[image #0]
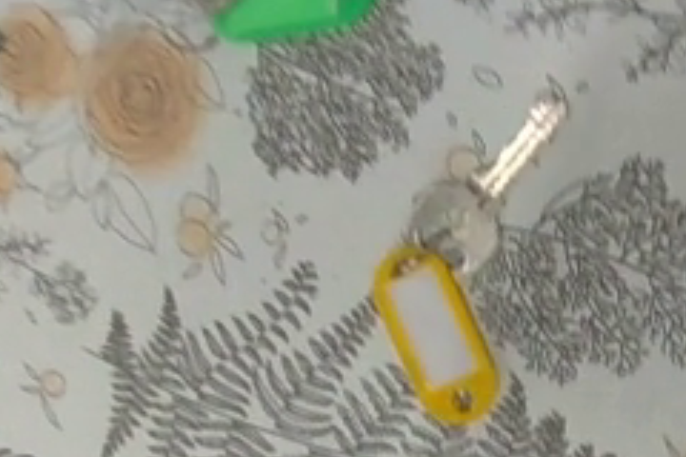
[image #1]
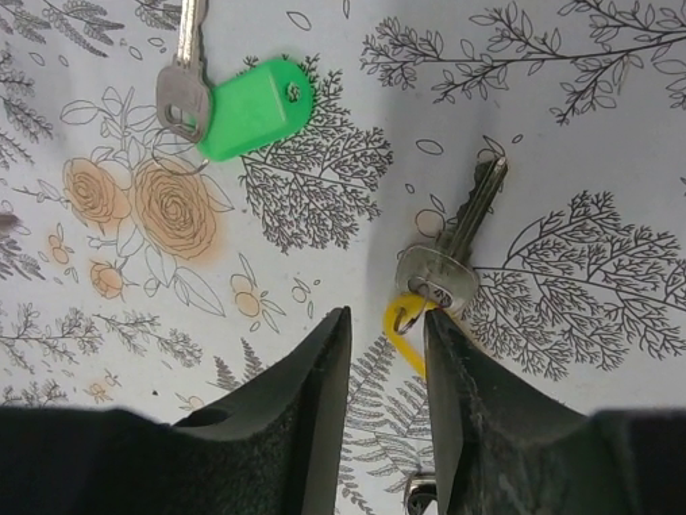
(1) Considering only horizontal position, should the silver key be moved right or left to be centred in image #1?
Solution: right
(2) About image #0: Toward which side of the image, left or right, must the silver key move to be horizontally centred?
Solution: left
